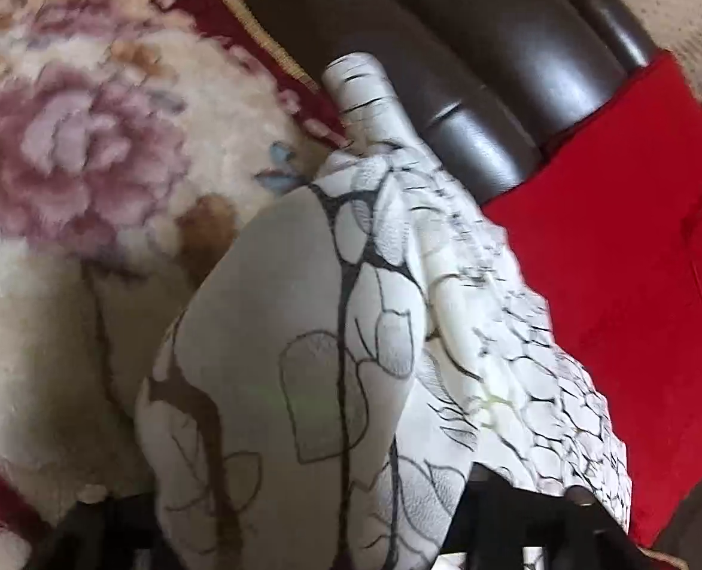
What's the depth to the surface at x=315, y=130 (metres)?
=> Roughly 0.270 m.
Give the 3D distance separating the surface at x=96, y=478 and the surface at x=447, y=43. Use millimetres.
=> Best guess: 482 mm.
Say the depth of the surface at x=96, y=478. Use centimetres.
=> Around 7.9 cm.
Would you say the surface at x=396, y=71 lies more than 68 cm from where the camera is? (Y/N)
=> N.
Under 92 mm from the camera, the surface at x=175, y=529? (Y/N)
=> Y.
